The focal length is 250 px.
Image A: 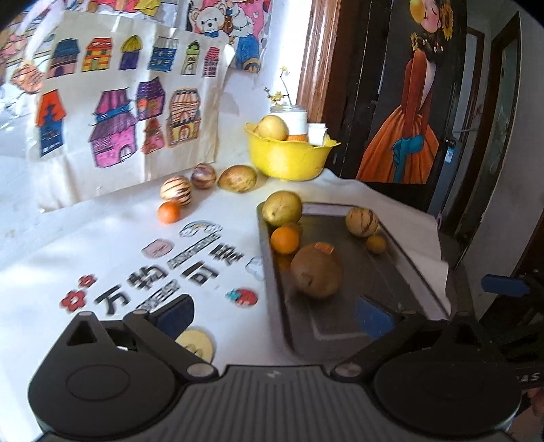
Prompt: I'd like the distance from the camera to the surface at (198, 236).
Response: 32.6 centimeters.

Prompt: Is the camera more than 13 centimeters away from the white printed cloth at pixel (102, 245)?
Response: Yes.

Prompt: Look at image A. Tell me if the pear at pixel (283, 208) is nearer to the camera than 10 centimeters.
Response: No.

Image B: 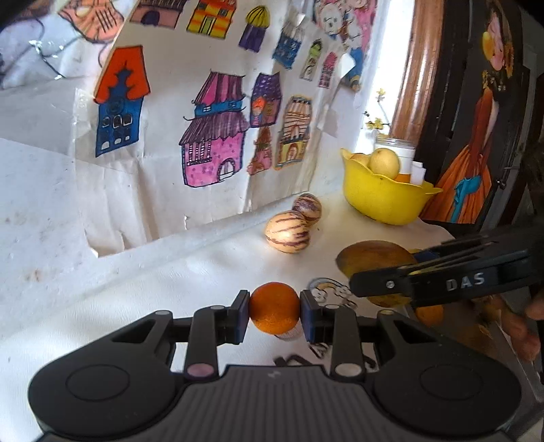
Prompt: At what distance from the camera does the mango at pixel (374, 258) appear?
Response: 17.7 centimeters.

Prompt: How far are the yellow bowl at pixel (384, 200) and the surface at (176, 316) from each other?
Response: 37.4 centimeters.

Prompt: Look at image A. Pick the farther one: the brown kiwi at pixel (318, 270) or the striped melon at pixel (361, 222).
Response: The striped melon.

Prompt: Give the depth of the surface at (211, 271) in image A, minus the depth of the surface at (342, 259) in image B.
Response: 7.5 centimeters.

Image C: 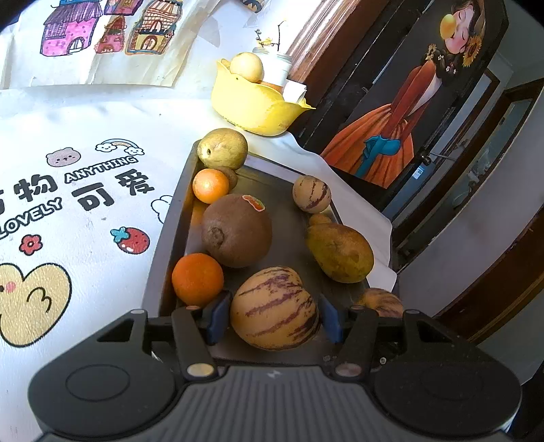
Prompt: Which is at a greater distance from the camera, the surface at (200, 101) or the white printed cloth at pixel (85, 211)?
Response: The surface at (200, 101).

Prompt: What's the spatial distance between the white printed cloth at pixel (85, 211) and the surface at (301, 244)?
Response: 21.1 centimeters.

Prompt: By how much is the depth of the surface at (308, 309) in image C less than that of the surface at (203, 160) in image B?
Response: 10.2 centimeters.

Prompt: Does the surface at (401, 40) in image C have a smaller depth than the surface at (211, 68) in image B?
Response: No.

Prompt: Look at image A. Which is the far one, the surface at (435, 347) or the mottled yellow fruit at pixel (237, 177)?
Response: The mottled yellow fruit at pixel (237, 177).

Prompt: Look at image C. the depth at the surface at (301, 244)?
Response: 27.0 centimeters.

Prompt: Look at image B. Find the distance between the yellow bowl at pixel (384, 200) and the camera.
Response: 41.0 centimeters.

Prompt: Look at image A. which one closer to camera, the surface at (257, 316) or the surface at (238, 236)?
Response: The surface at (257, 316).

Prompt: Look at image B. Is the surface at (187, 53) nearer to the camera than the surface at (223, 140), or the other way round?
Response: The surface at (187, 53).

